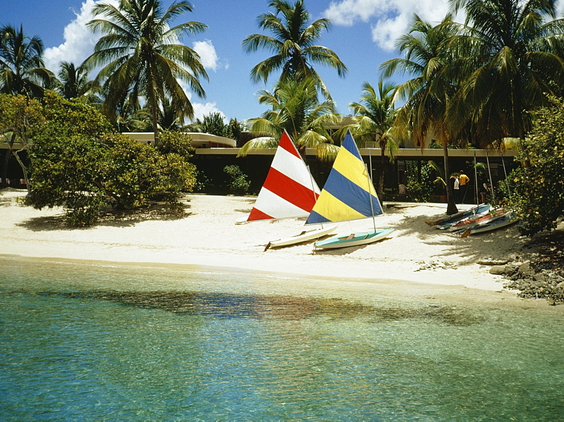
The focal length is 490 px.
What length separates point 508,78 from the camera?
16.7 m

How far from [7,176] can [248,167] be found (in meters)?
17.1

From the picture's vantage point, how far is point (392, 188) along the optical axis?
3006cm

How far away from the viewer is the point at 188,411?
241 inches

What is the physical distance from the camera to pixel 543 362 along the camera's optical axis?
7.69m

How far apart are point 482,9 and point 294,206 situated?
9580 millimetres

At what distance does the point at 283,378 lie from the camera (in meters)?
7.09

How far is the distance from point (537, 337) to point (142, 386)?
22.3ft

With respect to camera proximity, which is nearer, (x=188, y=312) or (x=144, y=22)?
(x=188, y=312)

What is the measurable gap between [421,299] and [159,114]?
21.9 meters

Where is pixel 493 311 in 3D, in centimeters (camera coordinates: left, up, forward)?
(-445, -213, 1033)

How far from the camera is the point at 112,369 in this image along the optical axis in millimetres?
7407

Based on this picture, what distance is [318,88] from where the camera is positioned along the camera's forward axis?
29435 mm

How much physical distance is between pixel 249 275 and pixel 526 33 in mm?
12629

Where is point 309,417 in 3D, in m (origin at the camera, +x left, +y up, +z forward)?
(-0.34, -2.51, 5.94)

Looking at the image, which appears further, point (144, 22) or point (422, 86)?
point (144, 22)

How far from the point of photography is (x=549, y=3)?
16741 mm

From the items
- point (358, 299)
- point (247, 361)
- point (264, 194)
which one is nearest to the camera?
point (247, 361)

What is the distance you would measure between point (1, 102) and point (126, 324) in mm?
20932

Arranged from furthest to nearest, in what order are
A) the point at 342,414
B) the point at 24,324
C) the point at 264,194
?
the point at 264,194, the point at 24,324, the point at 342,414

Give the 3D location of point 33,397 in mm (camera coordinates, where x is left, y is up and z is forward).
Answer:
(3296, -2470, 6461)

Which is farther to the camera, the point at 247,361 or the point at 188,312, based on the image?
the point at 188,312

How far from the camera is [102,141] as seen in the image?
24.1 m
